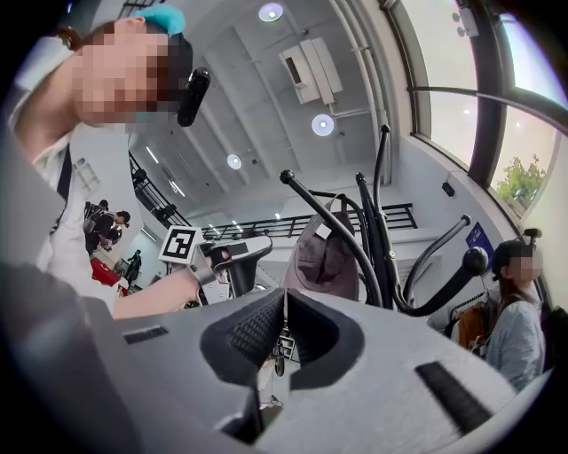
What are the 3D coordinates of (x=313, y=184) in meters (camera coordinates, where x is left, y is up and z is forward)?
(-0.938, 1.207, 4.168)

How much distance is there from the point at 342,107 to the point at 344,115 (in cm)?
57.7

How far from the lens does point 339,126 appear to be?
310.6 centimetres

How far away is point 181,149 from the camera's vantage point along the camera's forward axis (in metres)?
4.93

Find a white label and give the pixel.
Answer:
(323, 232)

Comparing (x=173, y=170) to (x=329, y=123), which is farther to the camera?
(x=173, y=170)

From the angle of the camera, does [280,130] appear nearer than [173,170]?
Yes

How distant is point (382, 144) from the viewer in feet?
0.79

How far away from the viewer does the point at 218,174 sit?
582.1 centimetres

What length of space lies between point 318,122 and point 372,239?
3.48 meters

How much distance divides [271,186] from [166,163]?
644.6 cm

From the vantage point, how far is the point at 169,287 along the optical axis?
16.2cm

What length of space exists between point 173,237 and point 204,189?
25.862 ft

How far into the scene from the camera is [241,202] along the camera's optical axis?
17.360ft

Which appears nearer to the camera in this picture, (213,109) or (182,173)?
(213,109)

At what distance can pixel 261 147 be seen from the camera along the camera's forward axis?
177.93 inches

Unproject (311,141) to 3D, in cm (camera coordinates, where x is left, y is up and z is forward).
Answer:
(-86.6, 256.3, 382.0)

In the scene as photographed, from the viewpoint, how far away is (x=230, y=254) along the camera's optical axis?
207 millimetres
